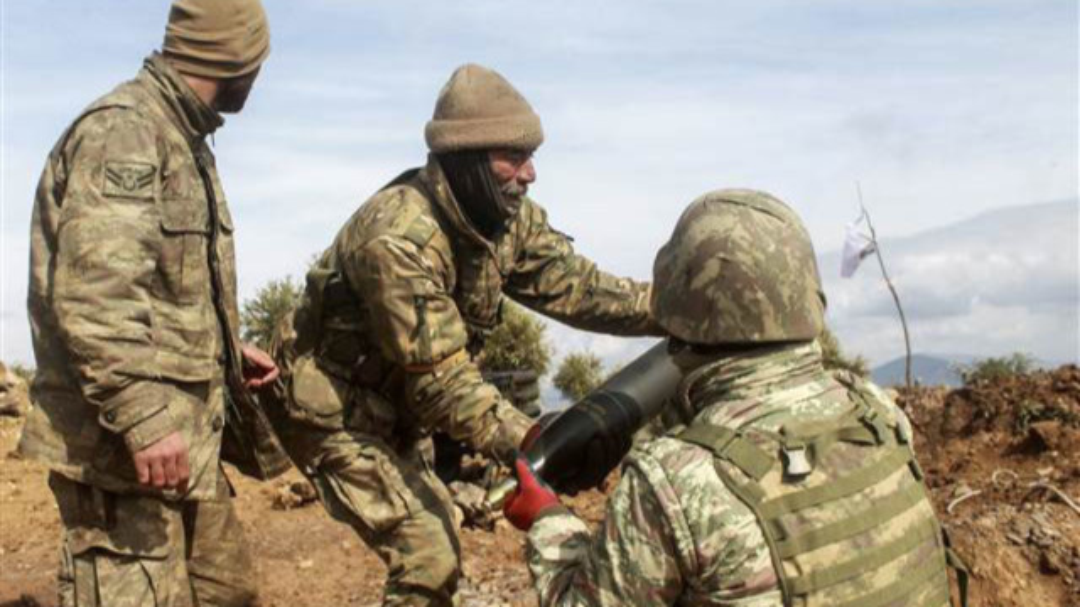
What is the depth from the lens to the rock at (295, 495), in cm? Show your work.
Edge pixels: (271, 505), (318, 495)
Physical size parallel to the image plane ≈ 33.9 cm
Size in pixels = sqrt((318 - 271)^2 + (505 - 495)^2) = 48 px
Focal length ≈ 1410 px
Distance from the camera = focal length * physical size / size in pixels = 1410 * 33.9 / 48 = 995.8 cm
